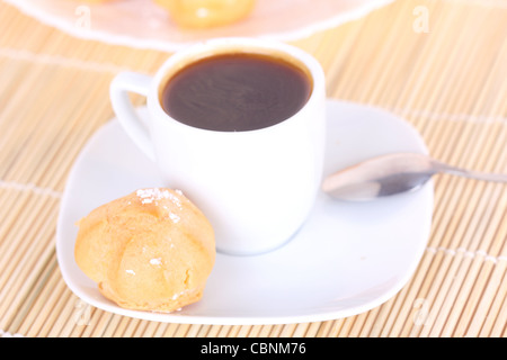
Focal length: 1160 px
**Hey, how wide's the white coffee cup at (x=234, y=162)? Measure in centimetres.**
6.4 centimetres

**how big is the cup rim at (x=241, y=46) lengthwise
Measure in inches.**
2.4 inches

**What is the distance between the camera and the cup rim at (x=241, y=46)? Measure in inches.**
16.5 inches

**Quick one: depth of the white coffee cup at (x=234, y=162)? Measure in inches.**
15.2 inches

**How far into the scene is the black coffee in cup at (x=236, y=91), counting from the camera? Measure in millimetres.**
406 millimetres

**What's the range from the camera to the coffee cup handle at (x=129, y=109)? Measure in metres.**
0.428 metres

